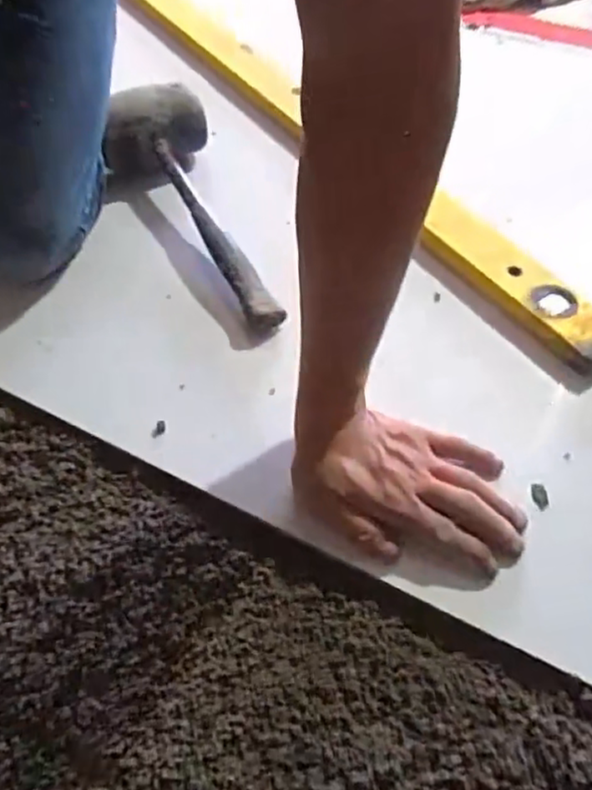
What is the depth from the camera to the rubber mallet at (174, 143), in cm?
62.1
